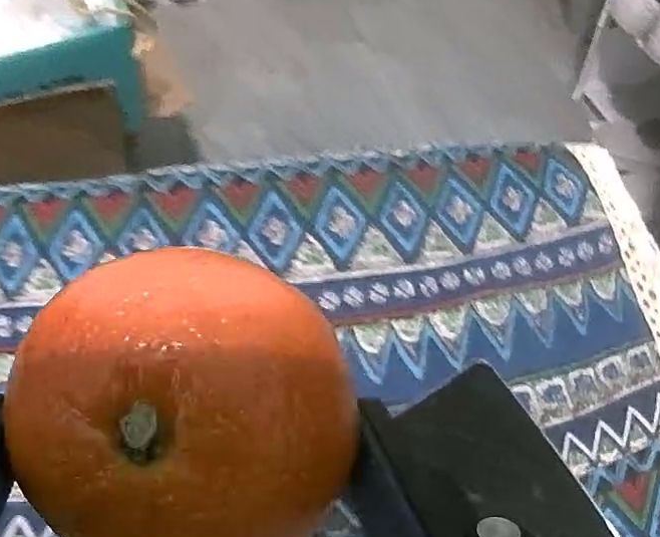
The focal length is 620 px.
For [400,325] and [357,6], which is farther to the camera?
[357,6]

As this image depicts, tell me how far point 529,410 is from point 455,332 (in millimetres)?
58

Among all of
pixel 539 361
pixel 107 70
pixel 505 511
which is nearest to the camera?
pixel 505 511

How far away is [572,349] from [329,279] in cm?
14.2

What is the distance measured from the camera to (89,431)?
8.6cm

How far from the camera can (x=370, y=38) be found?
1156 mm

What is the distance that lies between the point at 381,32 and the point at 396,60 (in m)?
0.097

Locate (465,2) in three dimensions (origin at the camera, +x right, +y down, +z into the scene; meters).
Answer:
(0.335, -0.589, 1.301)

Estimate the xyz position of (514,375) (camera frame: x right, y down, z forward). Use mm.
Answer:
(100, 56, 317)

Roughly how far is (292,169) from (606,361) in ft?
0.690

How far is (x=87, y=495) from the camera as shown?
3.35 inches

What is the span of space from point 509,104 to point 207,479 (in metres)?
1.113

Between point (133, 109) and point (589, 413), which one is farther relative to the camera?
point (133, 109)

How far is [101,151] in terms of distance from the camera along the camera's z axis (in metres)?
0.577

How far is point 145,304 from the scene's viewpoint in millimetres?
95

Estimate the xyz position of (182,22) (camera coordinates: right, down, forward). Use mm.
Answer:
(-273, -481, 1117)

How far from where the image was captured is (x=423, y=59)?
1.133 metres

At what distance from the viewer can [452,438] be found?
0.958 feet

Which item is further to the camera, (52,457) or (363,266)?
(363,266)

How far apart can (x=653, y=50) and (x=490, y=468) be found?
2.886 feet

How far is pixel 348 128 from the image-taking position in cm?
98.3

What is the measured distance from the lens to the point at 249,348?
9.4cm

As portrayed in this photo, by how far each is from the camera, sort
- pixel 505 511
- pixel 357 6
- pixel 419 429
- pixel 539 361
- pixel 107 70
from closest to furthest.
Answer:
pixel 505 511, pixel 419 429, pixel 539 361, pixel 107 70, pixel 357 6
